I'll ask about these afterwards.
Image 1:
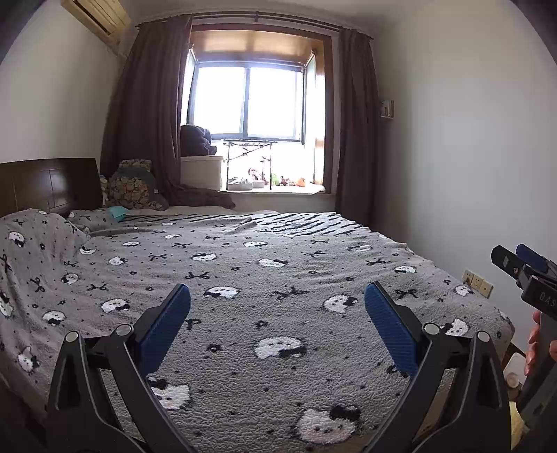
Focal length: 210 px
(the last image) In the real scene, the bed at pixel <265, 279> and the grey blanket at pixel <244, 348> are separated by 0.28 m, point to point.
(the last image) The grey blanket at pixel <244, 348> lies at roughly 0.36 m from the camera.
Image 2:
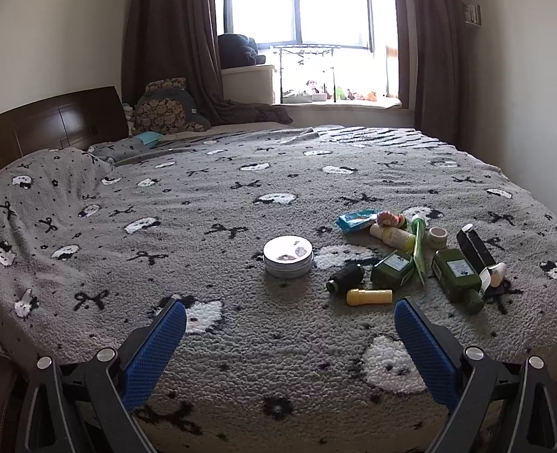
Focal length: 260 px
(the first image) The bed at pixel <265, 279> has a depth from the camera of 0.63 m.
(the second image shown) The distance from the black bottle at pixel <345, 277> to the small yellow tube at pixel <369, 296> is 0.04 m.
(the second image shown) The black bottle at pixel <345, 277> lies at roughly 0.30 m from the camera.
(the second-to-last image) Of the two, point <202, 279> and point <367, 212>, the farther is point <367, 212>.
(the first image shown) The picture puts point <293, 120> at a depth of 2.50 m.
